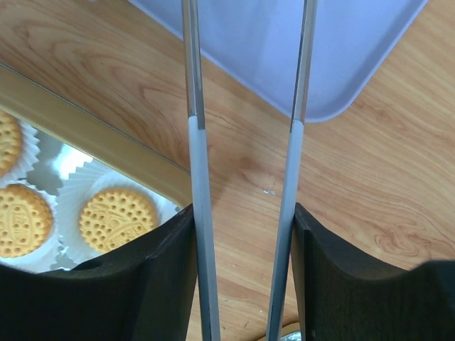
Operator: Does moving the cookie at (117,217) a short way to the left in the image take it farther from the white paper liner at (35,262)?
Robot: no
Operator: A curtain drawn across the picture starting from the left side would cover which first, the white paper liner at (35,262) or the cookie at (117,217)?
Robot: the white paper liner
